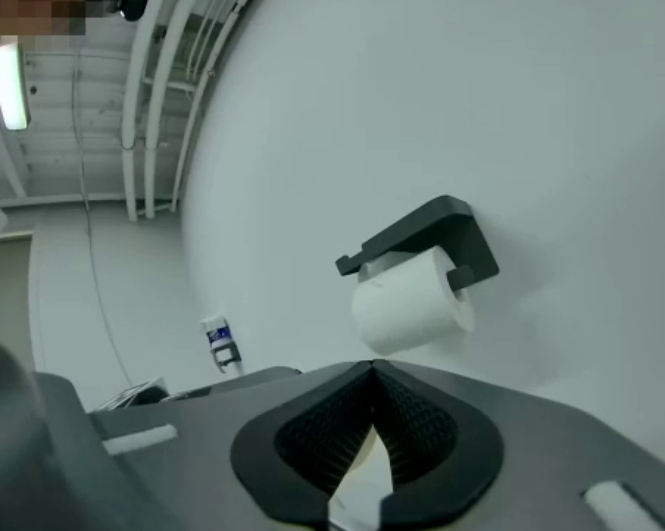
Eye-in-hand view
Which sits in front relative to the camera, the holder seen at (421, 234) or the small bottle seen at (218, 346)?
The nearer one is the holder.

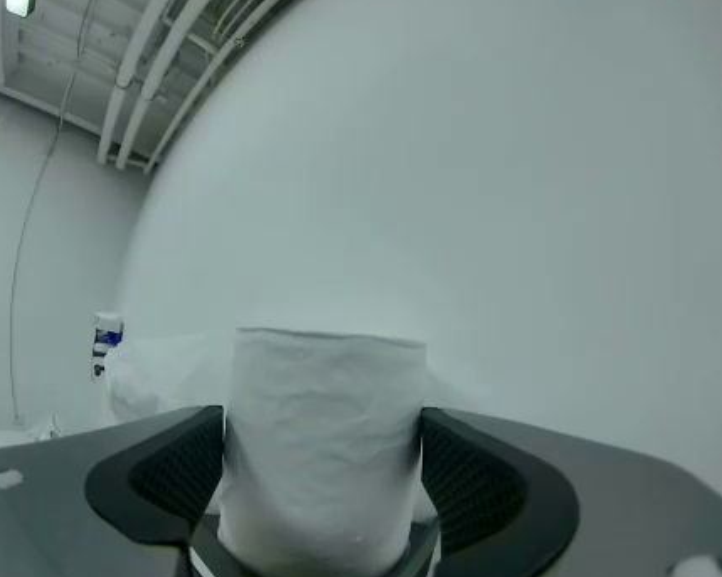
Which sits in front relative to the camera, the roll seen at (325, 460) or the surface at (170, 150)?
The nearer one is the roll seen at (325, 460).

